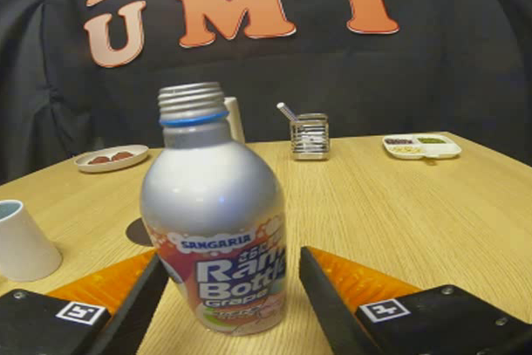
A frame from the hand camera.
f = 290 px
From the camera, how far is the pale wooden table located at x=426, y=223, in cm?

24.8cm from the camera.

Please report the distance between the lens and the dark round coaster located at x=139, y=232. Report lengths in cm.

Close to 34.0cm.

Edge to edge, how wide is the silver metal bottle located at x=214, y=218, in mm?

About 62mm, judging by the image.

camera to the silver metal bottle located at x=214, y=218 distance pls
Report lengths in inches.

Somewhere near 4.2in.

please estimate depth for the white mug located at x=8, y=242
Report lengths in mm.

Roughly 207mm.

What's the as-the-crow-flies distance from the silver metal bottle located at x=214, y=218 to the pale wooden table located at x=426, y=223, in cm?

I'd say 27.2cm.

